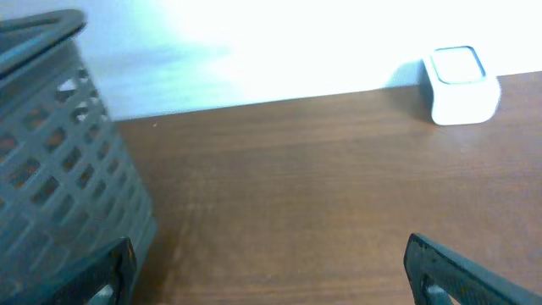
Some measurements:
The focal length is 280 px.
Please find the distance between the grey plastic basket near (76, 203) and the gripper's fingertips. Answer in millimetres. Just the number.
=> 226
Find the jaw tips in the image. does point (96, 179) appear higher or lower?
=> higher
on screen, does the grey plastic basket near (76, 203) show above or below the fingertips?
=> above
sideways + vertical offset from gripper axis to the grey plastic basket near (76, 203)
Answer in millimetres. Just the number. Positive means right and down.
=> [-173, 74]
